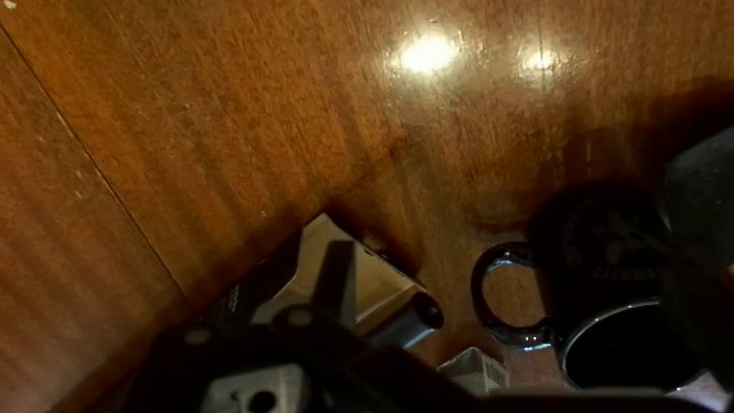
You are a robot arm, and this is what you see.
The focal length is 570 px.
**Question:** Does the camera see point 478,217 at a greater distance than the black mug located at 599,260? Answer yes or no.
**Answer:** Yes

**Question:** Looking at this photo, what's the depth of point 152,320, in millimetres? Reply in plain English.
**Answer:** The camera sees point 152,320 at a depth of 422 mm.

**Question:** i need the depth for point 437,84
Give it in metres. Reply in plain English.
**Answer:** The distance from the camera to point 437,84 is 0.299 m.

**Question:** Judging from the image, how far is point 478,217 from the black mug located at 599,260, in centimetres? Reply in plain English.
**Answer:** The actual distance between point 478,217 and the black mug located at 599,260 is close to 8.3 cm.

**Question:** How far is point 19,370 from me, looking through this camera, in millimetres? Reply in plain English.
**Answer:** Point 19,370 is at a depth of 462 mm.

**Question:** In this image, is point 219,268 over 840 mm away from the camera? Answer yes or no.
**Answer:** No

